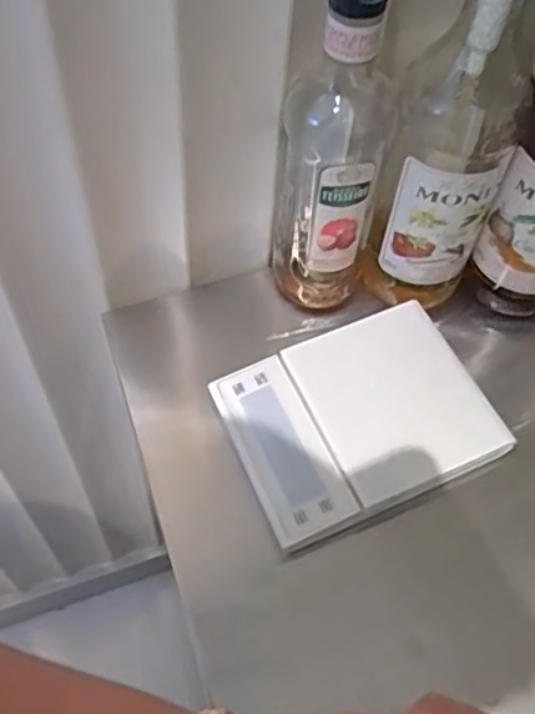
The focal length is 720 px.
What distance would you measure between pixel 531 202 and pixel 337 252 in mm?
141

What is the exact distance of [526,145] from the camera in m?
0.496

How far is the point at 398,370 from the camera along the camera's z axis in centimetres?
56.0

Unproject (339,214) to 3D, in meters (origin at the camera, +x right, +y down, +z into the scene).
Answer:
(0.051, -0.101, 0.506)

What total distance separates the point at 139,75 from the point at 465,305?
338 mm

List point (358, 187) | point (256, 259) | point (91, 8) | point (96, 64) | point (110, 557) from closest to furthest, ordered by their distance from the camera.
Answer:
point (91, 8), point (96, 64), point (358, 187), point (256, 259), point (110, 557)

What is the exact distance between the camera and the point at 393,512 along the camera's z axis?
0.536 metres

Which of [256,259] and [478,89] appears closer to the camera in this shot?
[478,89]

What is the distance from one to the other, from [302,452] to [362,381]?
80mm

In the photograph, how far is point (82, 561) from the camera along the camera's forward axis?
3.821ft

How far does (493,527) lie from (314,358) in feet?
1.660

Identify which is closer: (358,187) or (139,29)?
(139,29)

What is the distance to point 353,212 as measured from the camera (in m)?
0.509

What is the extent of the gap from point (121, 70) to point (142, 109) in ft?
0.116

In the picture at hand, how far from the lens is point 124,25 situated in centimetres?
41.9

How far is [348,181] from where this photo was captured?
1.549 feet

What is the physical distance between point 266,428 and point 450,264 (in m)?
0.190

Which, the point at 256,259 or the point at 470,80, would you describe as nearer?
the point at 470,80

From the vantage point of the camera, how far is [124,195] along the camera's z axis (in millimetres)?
538

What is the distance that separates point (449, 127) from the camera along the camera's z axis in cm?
47.0

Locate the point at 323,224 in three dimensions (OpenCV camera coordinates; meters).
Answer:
(0.040, -0.095, 0.512)

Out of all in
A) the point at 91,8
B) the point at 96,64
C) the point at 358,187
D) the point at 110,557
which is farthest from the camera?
the point at 110,557

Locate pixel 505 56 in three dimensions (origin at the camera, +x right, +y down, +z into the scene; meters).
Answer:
(0.147, -0.185, 0.435)
